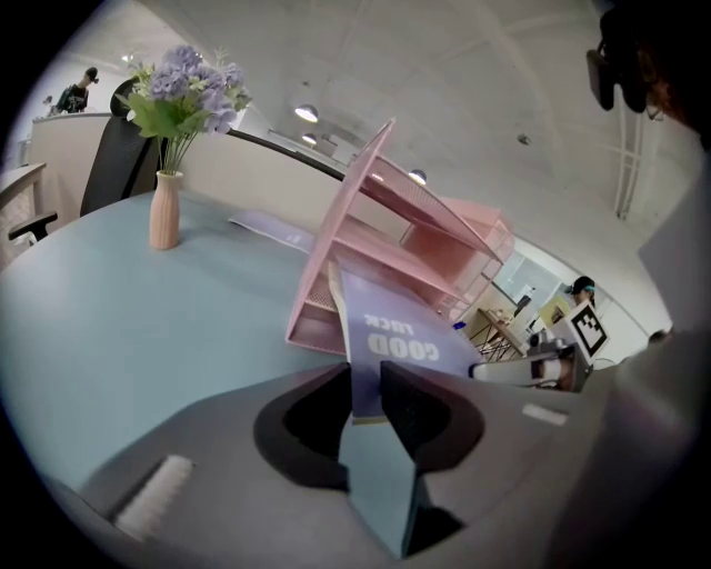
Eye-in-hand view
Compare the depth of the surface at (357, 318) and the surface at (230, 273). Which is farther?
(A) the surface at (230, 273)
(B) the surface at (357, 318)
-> A
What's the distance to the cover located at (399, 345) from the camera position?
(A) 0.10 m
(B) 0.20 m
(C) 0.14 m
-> C
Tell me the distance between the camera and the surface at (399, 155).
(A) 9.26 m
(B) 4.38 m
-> B
